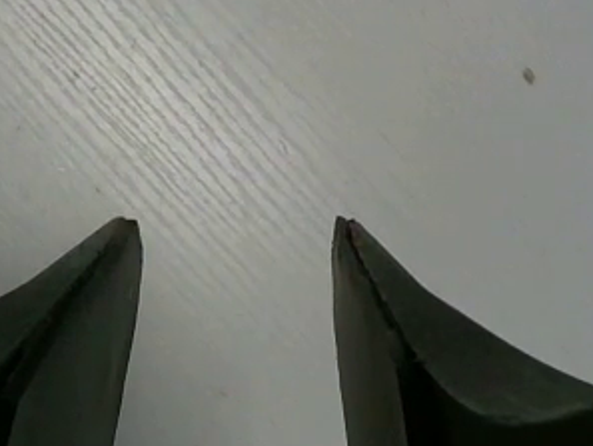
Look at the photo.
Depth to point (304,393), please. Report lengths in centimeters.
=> 30.6
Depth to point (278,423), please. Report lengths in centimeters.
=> 30.3
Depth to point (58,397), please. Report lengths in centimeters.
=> 9.6
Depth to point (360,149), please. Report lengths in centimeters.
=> 31.0
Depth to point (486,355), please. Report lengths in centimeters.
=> 8.8
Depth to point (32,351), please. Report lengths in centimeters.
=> 8.6
